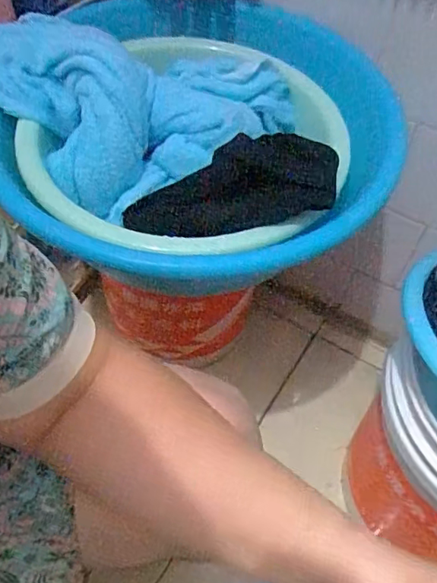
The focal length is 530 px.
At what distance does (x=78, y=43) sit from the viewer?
21.41 inches

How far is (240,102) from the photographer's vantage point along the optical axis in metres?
0.587

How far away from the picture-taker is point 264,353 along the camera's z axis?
1.046m

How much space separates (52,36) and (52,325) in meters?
0.405

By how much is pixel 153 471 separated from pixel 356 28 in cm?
65.9

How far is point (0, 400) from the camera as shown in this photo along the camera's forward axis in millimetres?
309

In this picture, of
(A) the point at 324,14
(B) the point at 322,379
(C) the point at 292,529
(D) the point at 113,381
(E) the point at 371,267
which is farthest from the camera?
(B) the point at 322,379

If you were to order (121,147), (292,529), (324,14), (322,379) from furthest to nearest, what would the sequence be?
1. (322,379)
2. (324,14)
3. (121,147)
4. (292,529)

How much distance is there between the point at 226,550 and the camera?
0.313 metres

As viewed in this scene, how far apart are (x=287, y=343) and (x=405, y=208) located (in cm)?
35.7

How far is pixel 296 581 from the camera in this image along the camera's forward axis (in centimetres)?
29.9

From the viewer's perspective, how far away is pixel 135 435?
328mm

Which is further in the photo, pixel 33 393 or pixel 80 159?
pixel 80 159

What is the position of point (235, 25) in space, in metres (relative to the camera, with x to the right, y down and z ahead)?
(0.024, -0.370, 0.722)

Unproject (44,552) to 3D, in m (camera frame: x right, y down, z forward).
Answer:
(-0.131, 0.196, 0.398)

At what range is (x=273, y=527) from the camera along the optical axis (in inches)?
11.89

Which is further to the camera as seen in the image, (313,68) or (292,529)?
(313,68)

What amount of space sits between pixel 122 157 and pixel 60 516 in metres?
0.344

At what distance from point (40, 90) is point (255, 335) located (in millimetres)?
640

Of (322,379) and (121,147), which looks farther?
(322,379)

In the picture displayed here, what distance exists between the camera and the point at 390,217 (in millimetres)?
817

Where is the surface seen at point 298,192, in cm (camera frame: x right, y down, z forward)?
(7.7, -9.5, 50.6)
